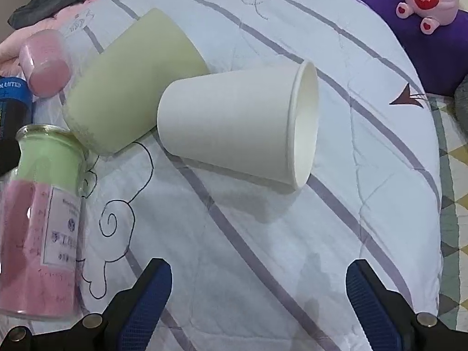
To stop the white cup from being pushed sideways into the jar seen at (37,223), which side of the white cup should a stopper go on, left or right, as the camera sees it?
Left.
Someone sharing the camera's viewpoint is told to glance toward the jar. With 12 o'clock straight ahead, should they glance nearer 3 o'clock or 9 o'clock?
9 o'clock.
